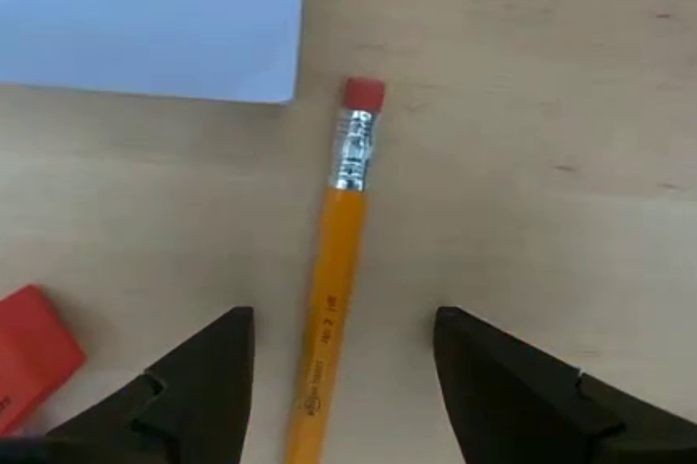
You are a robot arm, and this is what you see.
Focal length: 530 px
Were the photo reflected across its vertical midline, where would the pale blue notepad end up, left or right?
(A) right
(B) left
Answer: A
Should a hand pushing the pale blue notepad toward the gripper rest on its right side, camera's view?
(A) no
(B) yes
Answer: A
